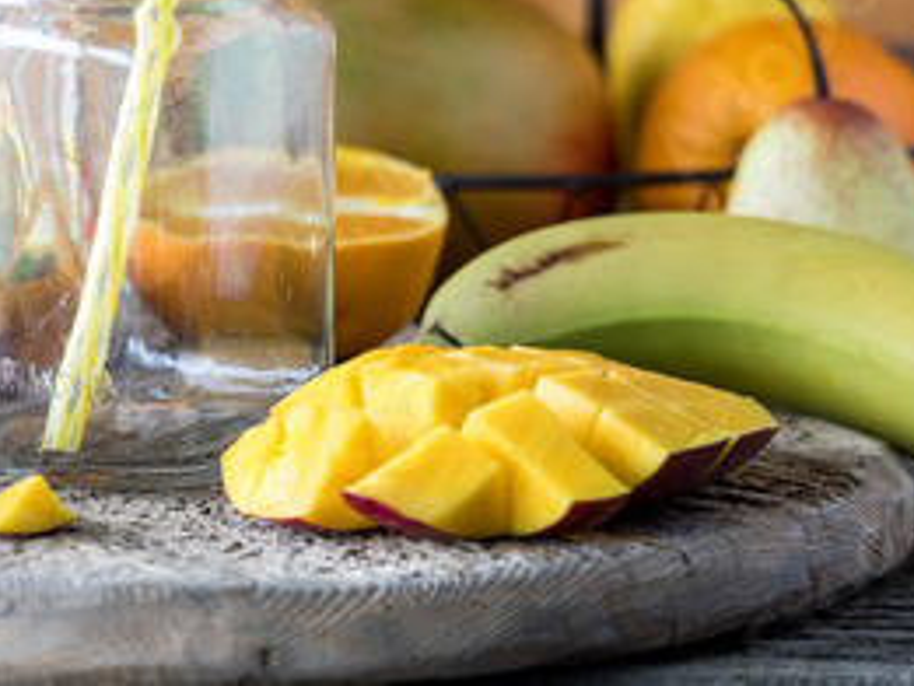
| the yellow striped straw at (155,22) camera distance | 699 mm |
| depth to the halved mango with cubes | 660 mm |
| nearer the camera, the spot at pixel (551,138) or the spot at pixel (887,376) | The spot at pixel (887,376) |
| depth reading for the spot at pixel (208,414) | 714 mm |
| the spot at pixel (358,523) depth (from camera) | 669 mm |
| 3D distance between the spot at pixel (551,138) and the yellow striped straw at (155,22) | 208 mm |
| estimated 3D distance, the halved mango with cubes at (488,446) to the spot at pixel (887,376) | 111 mm |
| estimated 3D distance, the spot at pixel (208,414) to the spot at pixel (358,523) | 57 mm |
